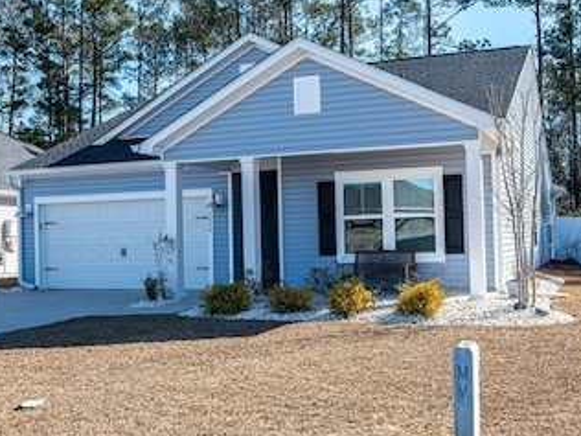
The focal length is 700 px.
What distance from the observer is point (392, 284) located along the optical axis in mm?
12170

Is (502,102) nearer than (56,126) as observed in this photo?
Yes

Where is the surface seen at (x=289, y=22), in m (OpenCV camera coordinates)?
(-0.05, -8.66, 30.81)

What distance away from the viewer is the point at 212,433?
4.81 meters

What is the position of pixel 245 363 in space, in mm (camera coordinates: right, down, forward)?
(-462, 1476, 7149)

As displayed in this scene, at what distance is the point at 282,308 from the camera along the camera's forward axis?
10517 mm

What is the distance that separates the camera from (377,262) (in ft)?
40.4

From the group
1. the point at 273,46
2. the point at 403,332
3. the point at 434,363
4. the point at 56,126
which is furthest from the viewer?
the point at 56,126

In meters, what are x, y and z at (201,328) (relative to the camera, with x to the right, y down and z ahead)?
(-1.24, 1.52, 9.68)

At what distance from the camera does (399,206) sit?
505 inches

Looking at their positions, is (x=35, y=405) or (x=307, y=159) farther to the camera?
(x=307, y=159)

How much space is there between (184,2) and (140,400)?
28.9m

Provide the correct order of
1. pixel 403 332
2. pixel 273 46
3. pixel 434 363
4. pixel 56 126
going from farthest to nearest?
1. pixel 56 126
2. pixel 273 46
3. pixel 403 332
4. pixel 434 363

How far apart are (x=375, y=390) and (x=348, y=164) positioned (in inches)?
304

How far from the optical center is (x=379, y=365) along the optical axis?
6.89 metres

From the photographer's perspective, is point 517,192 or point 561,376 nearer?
point 561,376

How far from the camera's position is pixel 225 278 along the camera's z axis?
14763 mm

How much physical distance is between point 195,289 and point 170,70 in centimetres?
2331

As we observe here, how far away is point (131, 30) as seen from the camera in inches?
1405

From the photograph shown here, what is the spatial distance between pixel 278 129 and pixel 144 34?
2628 cm

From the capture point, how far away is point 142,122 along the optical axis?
17.2 metres

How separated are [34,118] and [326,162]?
2833 cm

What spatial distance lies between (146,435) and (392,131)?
7.24 m
